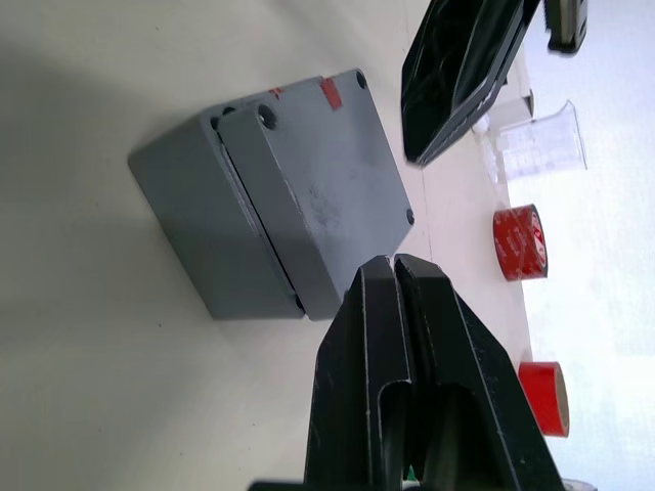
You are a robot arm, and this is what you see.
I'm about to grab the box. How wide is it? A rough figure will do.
Somewhere near 4 in.
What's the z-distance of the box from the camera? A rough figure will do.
Close to 5 in.
